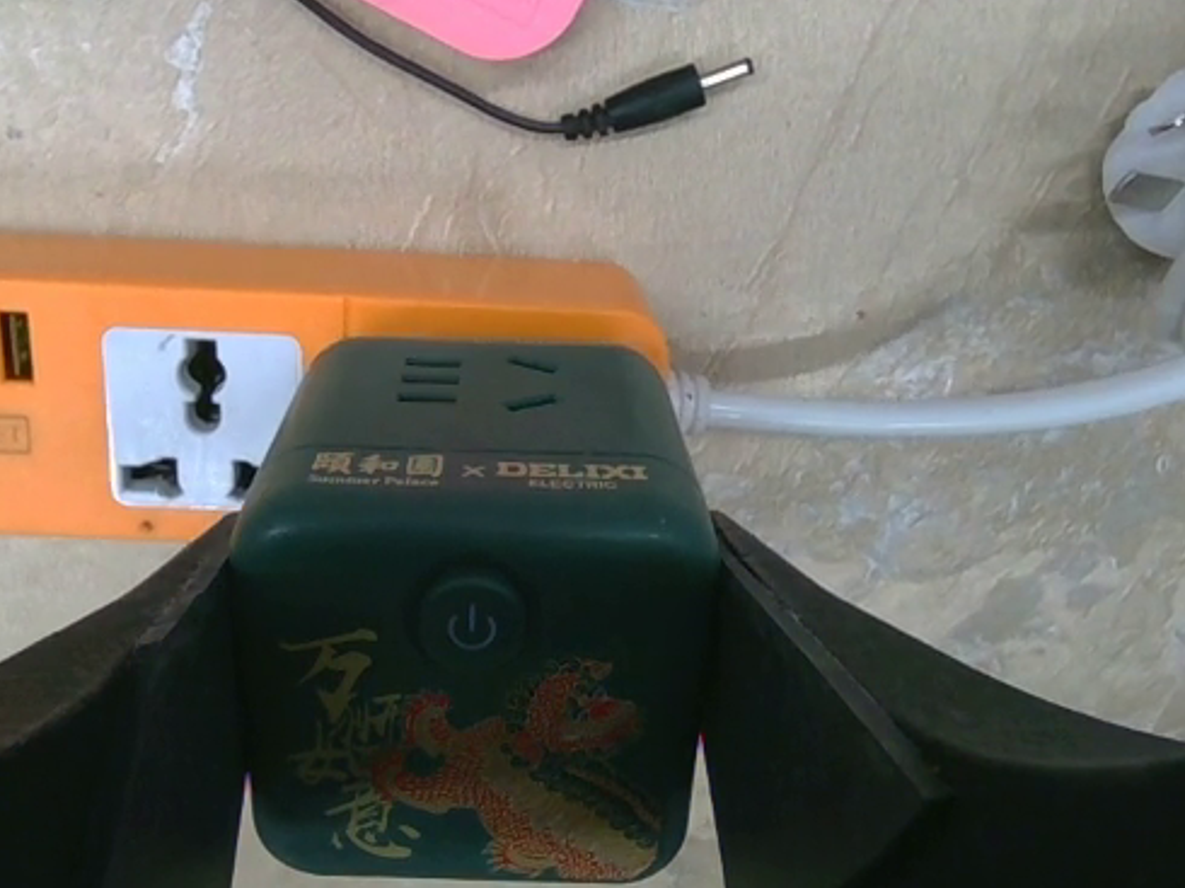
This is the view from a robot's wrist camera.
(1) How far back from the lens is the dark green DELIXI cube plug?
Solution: roughly 11.9 cm
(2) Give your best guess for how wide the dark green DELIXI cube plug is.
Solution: roughly 5.6 cm
